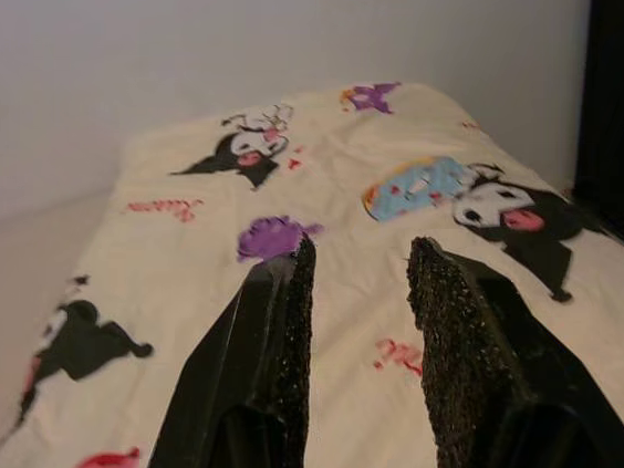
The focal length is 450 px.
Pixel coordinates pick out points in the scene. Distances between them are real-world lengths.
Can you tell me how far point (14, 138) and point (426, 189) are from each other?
0.76 metres

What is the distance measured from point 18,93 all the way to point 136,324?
0.58 m

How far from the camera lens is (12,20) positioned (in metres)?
0.78

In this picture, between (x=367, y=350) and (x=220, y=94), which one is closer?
(x=367, y=350)

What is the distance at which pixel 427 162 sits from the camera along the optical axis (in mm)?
628

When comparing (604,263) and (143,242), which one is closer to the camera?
(604,263)

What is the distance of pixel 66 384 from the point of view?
0.45 metres

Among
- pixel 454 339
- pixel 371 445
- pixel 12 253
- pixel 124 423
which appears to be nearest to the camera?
pixel 454 339

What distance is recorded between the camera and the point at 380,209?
0.56 m

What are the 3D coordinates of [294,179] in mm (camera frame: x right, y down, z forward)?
(-27, -82, 683)

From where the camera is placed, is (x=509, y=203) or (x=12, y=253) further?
(x=12, y=253)

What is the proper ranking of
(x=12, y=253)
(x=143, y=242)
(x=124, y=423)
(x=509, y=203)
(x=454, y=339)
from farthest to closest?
(x=12, y=253) → (x=143, y=242) → (x=509, y=203) → (x=124, y=423) → (x=454, y=339)

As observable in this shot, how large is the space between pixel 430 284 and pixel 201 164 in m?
0.74

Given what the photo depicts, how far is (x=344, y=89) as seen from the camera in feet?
2.82

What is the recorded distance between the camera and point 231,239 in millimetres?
603

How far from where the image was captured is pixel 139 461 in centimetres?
35.9

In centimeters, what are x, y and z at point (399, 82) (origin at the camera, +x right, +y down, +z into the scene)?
(16.5, -28.6, 84.8)

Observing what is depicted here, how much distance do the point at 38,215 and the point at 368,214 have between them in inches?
27.67

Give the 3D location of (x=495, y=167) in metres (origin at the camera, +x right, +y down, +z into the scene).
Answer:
(0.242, -0.088, 0.595)

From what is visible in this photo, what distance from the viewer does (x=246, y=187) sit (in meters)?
0.70

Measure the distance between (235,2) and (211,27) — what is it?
60 mm

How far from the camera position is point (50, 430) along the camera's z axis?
0.41 metres

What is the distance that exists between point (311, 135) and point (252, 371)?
0.74 meters
